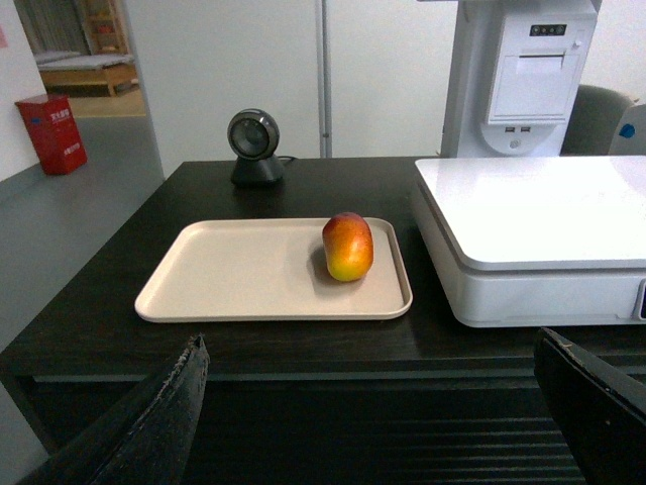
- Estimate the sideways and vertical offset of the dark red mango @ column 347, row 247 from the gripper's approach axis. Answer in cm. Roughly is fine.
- Right by 1 cm; down by 16 cm
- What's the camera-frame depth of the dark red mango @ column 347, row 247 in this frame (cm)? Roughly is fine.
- About 46 cm
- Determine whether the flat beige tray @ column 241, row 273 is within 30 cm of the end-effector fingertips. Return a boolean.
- False
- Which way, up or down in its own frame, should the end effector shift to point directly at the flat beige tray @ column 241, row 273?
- Down
